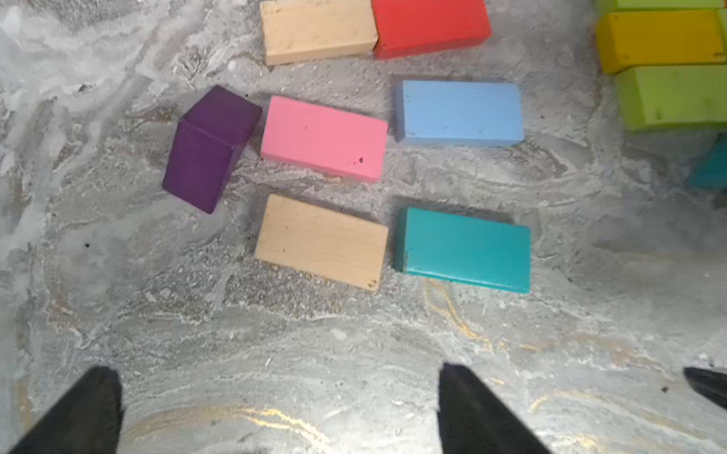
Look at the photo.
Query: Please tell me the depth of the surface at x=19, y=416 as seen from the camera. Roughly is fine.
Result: around 8 in
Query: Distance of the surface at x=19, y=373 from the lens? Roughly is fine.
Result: around 8 in
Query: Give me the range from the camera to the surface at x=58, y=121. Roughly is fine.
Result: around 8 in
